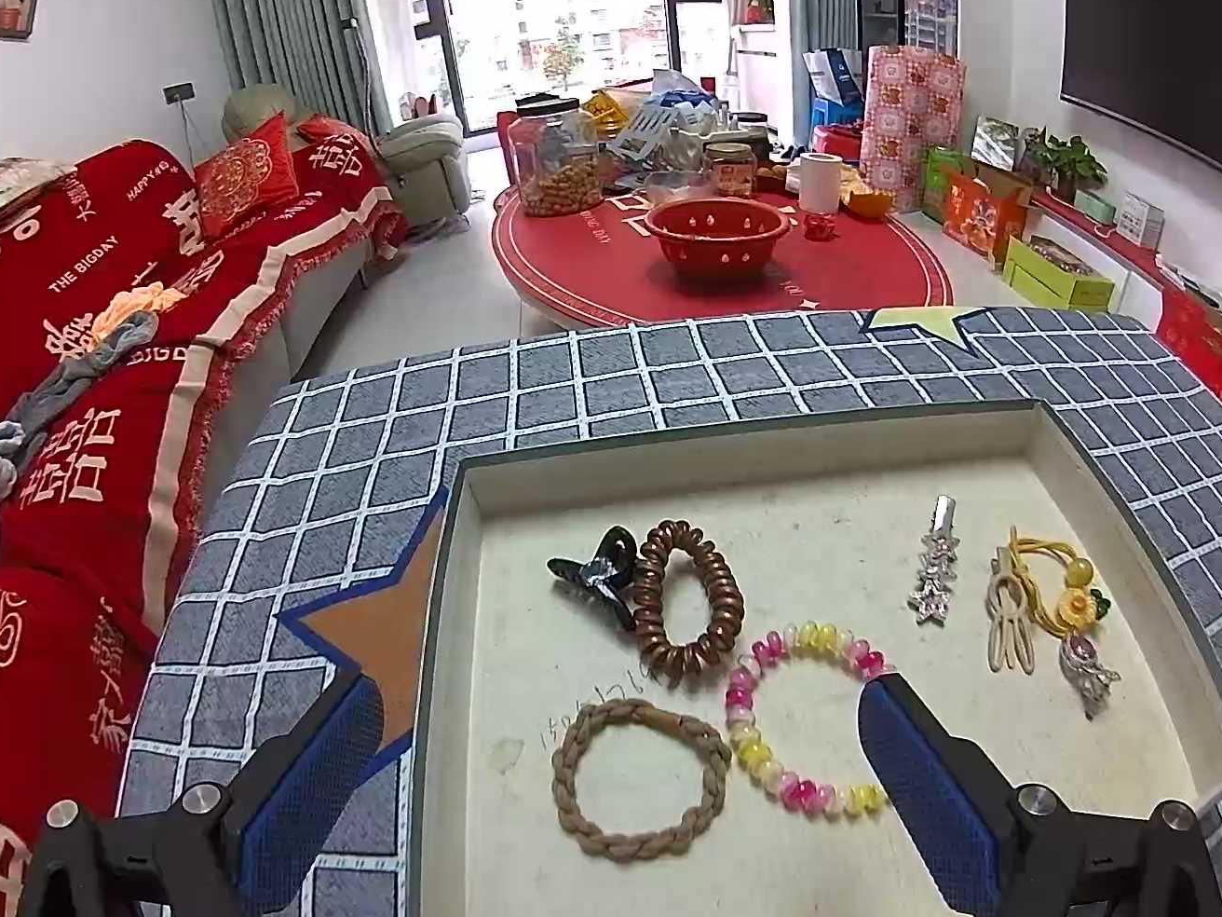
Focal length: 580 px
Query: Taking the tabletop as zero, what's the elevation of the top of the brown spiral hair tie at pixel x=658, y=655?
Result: It reaches 2.8 cm.
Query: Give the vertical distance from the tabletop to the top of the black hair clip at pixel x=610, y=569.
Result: Its top is 2.8 cm up.
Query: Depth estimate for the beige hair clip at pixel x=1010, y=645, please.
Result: Somewhere near 18.2 cm.
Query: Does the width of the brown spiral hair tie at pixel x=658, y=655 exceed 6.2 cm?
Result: No
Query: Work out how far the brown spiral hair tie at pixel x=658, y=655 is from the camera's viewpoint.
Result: Around 19.2 cm.
